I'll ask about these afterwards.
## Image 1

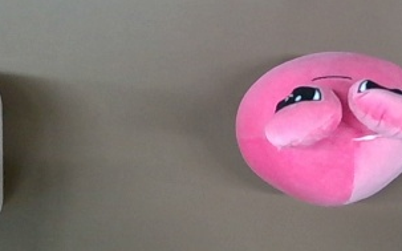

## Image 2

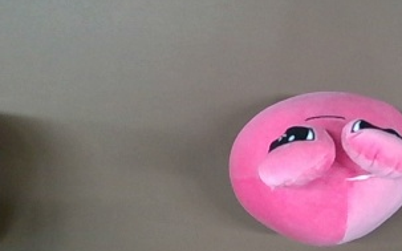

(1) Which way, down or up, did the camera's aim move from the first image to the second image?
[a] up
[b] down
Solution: [a]
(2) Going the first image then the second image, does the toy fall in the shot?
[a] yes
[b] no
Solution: [a]
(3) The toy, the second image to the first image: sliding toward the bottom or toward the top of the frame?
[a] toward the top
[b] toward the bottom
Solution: [a]
